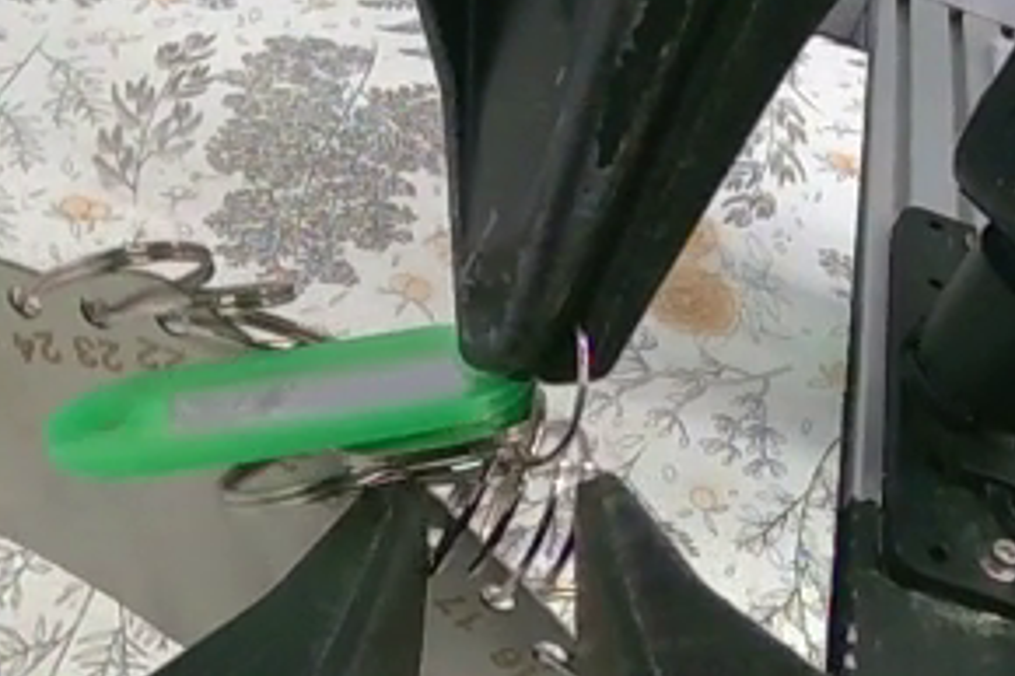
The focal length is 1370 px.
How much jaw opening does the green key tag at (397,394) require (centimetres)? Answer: For the green key tag at (397,394), the width is 1.1 cm.
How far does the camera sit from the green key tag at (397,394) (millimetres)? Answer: The green key tag at (397,394) has a depth from the camera of 134 mm.
